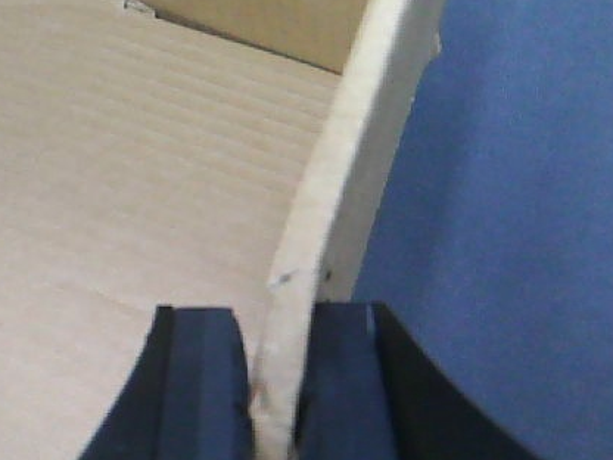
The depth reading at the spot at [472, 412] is 8.1 cm.
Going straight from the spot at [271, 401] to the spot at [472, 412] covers 2.4 cm.
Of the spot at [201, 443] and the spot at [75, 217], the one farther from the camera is the spot at [75, 217].
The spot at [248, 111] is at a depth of 32.3 cm.
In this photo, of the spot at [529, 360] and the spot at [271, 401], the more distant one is the spot at [529, 360].
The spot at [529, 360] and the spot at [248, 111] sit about 21.9 cm from each other.
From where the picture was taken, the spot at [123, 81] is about 32.6 cm away.
